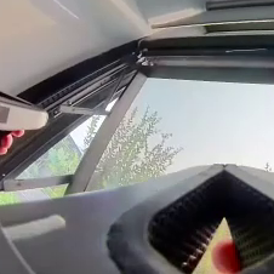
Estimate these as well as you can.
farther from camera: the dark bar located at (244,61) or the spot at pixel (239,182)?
dark bar located at (244,61)

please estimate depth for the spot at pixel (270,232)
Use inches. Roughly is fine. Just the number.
3

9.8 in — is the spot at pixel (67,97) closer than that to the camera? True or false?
false

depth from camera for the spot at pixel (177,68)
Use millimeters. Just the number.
564

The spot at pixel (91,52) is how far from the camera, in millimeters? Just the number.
566

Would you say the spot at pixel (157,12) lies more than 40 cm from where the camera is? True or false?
true

